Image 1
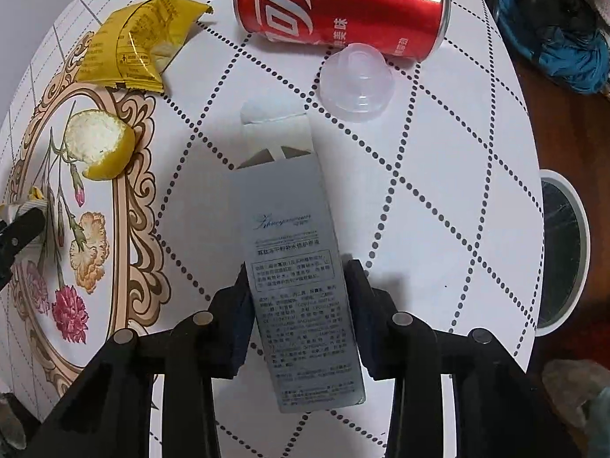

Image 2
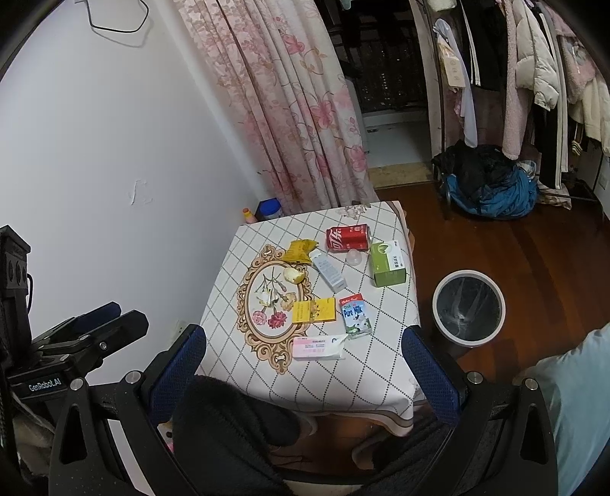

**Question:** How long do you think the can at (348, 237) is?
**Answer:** 11.1 centimetres

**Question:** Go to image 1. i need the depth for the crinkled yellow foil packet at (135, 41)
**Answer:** 12.0 centimetres

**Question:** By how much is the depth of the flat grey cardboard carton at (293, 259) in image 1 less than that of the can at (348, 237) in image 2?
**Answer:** 47.6 centimetres

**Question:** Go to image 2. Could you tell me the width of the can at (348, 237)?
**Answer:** 6.4 centimetres

